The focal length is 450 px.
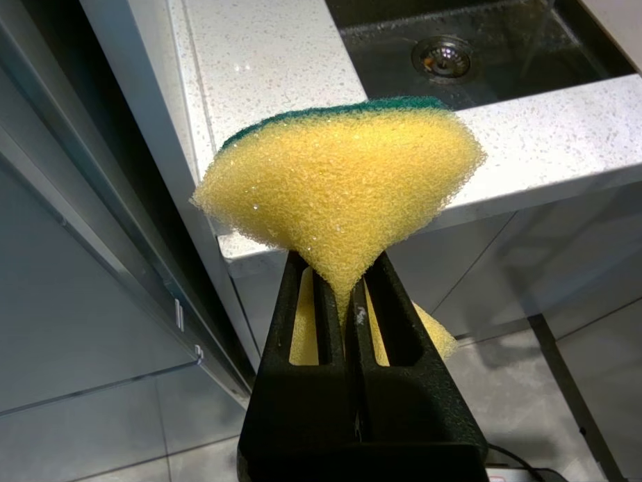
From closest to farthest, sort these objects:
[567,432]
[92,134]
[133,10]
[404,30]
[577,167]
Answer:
1. [133,10]
2. [92,134]
3. [577,167]
4. [404,30]
5. [567,432]

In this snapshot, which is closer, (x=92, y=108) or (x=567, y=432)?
(x=92, y=108)

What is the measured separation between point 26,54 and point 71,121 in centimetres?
3.5

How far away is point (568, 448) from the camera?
41.33 inches

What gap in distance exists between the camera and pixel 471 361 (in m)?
1.164

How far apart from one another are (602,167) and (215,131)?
337mm

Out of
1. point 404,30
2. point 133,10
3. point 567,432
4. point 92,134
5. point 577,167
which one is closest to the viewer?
point 133,10

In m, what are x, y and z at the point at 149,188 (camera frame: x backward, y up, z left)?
(-0.292, 0.035, 0.112)

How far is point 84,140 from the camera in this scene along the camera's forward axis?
20.2 cm

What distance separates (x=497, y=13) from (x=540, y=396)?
2.824ft

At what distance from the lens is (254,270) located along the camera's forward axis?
37.8 centimetres

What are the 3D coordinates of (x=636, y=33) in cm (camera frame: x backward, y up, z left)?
(-47.1, 21.0, -31.7)

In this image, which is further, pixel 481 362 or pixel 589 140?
pixel 481 362

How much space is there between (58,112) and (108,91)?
45 mm

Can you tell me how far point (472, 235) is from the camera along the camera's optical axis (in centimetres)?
50.6

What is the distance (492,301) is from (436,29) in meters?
0.483

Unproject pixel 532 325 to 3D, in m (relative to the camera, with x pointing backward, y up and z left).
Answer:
(-1.182, -0.215, -0.540)

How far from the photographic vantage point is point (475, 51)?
30.28 inches

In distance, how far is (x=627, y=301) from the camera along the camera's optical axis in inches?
32.95

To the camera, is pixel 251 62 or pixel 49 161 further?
pixel 251 62

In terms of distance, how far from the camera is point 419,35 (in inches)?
30.52

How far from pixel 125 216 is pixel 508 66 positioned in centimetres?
70.8

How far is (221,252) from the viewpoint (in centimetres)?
35.8
